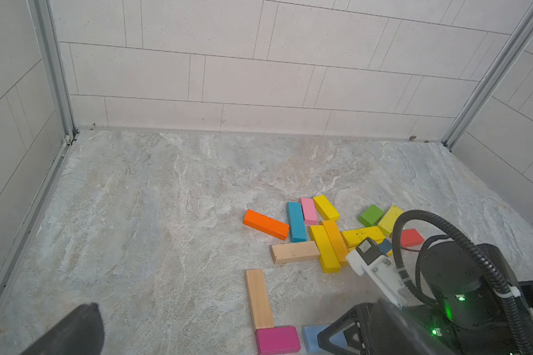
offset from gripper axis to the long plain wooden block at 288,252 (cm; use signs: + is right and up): [9.0, -29.4]
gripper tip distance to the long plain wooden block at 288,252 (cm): 44.2
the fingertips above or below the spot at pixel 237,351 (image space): above
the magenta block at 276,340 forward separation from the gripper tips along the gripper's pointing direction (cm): 18.4
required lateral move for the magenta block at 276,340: right
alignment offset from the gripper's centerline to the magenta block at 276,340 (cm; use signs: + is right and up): [5.4, -31.3]
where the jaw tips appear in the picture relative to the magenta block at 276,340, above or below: above
